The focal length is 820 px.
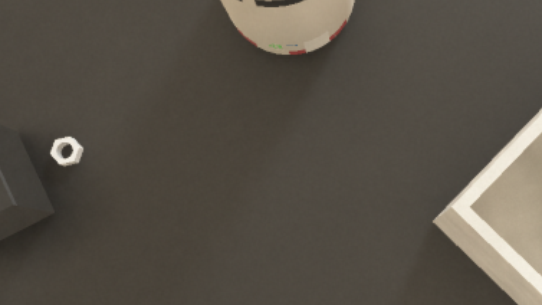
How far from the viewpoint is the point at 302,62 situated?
1.750 feet

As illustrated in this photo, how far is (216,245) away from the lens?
523mm

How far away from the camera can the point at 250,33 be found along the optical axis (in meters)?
0.504

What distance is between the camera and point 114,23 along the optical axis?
1.811 ft
